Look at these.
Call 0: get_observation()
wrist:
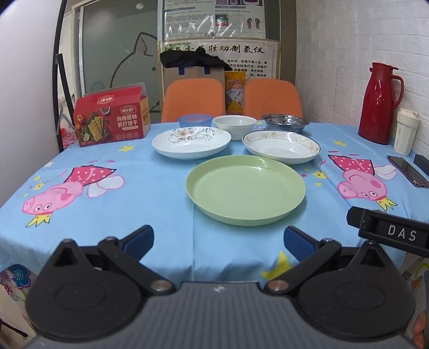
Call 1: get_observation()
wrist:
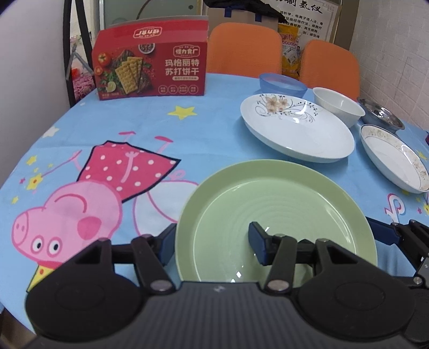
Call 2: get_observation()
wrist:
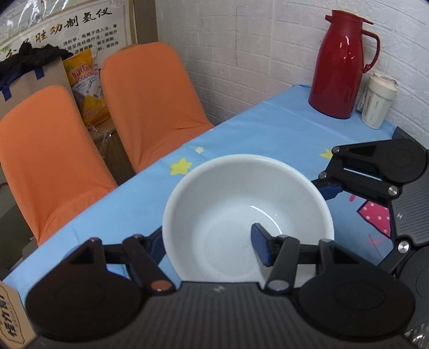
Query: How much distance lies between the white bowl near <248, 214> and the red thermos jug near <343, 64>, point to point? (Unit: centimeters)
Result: Roughly 45.5 cm.
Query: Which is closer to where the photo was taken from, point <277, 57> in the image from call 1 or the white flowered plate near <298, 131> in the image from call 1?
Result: Should be the white flowered plate near <298, 131> in the image from call 1.
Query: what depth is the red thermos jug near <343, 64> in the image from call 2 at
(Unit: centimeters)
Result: Depth: 35.7 cm.
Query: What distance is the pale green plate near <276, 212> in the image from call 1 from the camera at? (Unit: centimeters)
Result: That's 17.0 cm.
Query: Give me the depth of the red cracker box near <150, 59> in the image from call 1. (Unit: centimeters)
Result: Close to 29.6 cm.
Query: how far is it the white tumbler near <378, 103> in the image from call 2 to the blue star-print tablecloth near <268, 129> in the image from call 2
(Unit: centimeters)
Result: It's about 32.3 cm.
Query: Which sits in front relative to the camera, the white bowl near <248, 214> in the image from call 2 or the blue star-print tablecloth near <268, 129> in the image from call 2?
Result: The white bowl is closer.
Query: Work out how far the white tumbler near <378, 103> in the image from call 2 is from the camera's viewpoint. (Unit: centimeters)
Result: Estimated at 37.0 cm.
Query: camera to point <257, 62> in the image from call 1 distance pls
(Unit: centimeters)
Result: 76.4 cm.
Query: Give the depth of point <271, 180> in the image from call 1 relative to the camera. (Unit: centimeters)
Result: Around 18.9 cm.
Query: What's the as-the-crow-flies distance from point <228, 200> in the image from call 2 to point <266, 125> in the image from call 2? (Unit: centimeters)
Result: About 29.5 cm.
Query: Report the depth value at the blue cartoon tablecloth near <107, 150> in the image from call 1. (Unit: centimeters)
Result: 22.1 cm or so.
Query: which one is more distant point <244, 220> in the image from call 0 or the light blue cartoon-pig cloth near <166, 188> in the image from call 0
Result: the light blue cartoon-pig cloth near <166, 188> in the image from call 0
